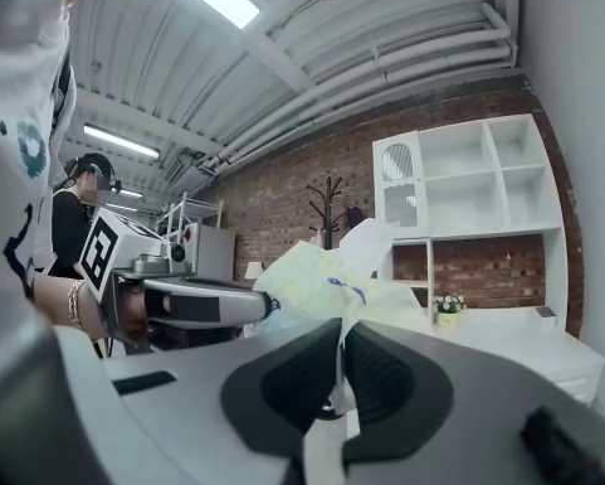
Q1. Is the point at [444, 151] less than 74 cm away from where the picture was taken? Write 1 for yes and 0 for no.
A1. 0

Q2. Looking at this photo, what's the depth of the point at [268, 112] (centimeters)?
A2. Around 221.7 cm

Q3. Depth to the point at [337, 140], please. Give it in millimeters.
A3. Around 1736 mm

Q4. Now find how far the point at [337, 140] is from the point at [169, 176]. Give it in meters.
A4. Around 4.009 m

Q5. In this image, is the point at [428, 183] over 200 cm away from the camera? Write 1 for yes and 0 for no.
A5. 0

